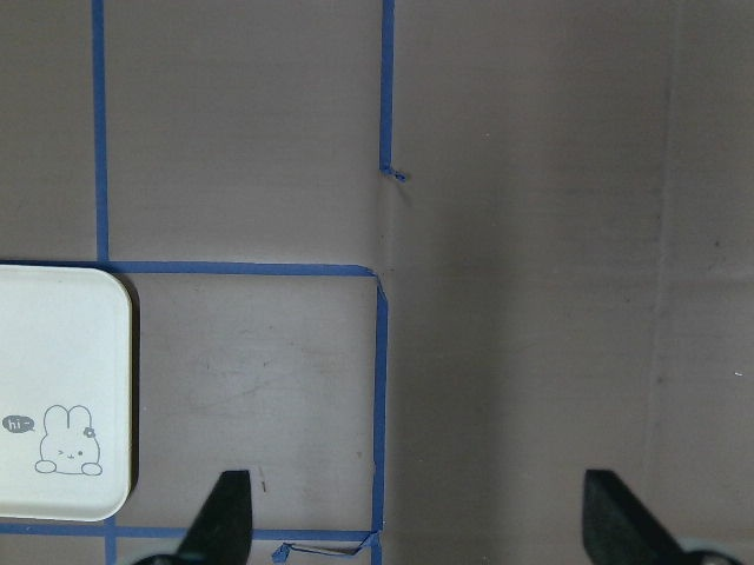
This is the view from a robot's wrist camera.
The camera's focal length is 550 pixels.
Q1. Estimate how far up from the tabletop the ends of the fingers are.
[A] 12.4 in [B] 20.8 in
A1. A

